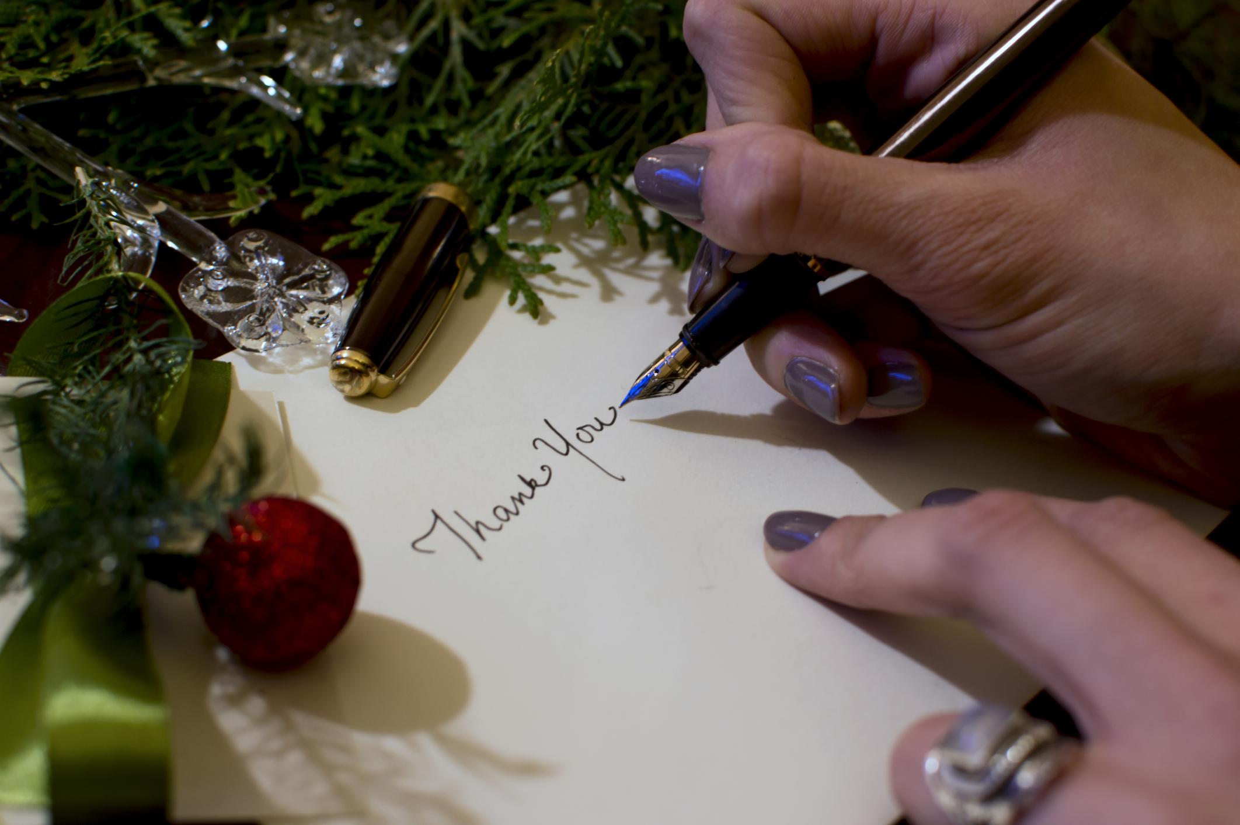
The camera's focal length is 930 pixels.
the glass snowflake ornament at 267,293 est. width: 43 millimetres
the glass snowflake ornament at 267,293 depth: 249 millimetres
